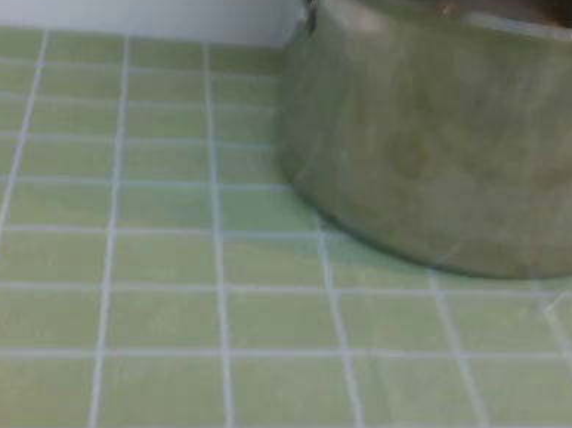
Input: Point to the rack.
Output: I'd need a view that shows the rack, and this one doesn't.
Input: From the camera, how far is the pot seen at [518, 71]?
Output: Depth: 34.6 cm.
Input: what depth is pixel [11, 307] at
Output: 36.8 cm.
